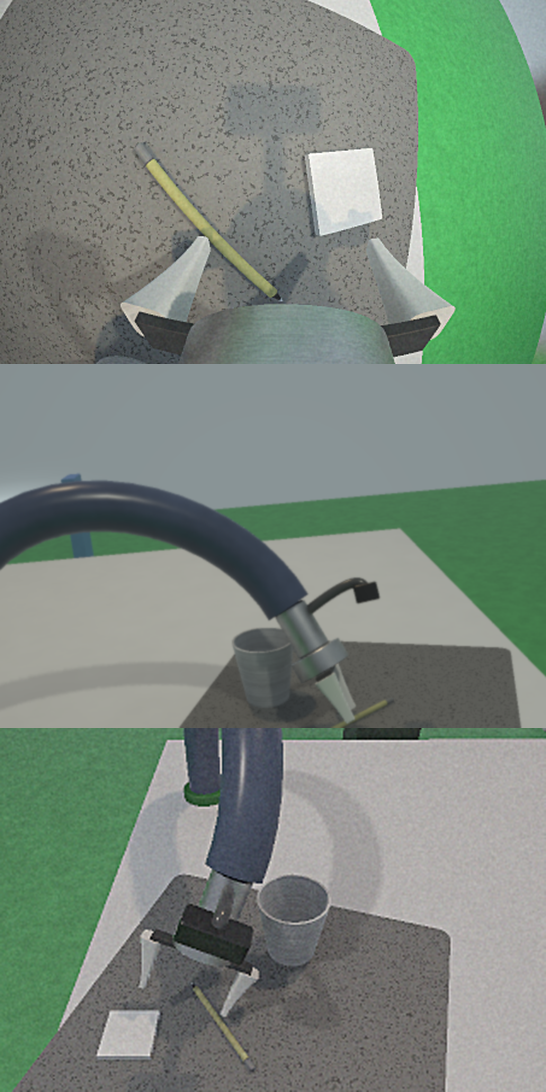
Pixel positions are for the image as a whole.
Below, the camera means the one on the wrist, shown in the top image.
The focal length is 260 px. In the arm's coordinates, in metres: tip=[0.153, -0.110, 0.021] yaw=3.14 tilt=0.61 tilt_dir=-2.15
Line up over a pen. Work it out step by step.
Pen: at (203, 223)
Going straight down, the gripper lands at: (271, 239)
Error right in the image ≈ -0.046 m
Error up in the image ≈ 0.011 m
Image right, in the arm's axes = (cos(yaw), sin(yaw)) = (cos(3.14), sin(3.14)) = (-1.000, 0.002)
Image up, in the arm's axes = (-sin(yaw), cos(yaw)) = (-0.002, -1.000)
Move = error right · image right + error up · image up = -0.046 · (-1.000, 0.002) + 0.011 · (-0.002, -1.000) = (0.046, -0.011) m
Target = tip + move = (0.153, -0.110) + (0.046, -0.011) = (0.199, -0.121) m
Distance to move = √(0.046² + (-0.011)²) = 0.047 m
Lined up before moving (within 0.02 m)? 0.047 ≥ 0.02, so no
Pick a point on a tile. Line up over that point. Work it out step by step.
Tile: at (342, 189)
Going straight down, the gripper lands at: (271, 239)
Error right in the image ≈ 0.053 m
Error up in the image ≈ 0.034 m
Image right, in the arm's axes = (cos(yaw), sin(yaw)) = (cos(3.14), sin(3.14)) = (-1.000, 0.002)
Image up, in the arm's axes = (-sin(yaw), cos(yaw)) = (-0.002, -1.000)
Move = error right · image right + error up · image up = 0.053 · (-1.000, 0.002) + 0.034 · (-0.002, -1.000) = (-0.053, -0.034) m
Target = tip + move = (0.153, -0.110) + (-0.053, -0.034) = (0.100, -0.144) m
Distance to move = √((-0.053)² + (-0.034)²) = 0.063 m
Lined up before moving (within 0.02 m)? 0.063 ≥ 0.02, so no
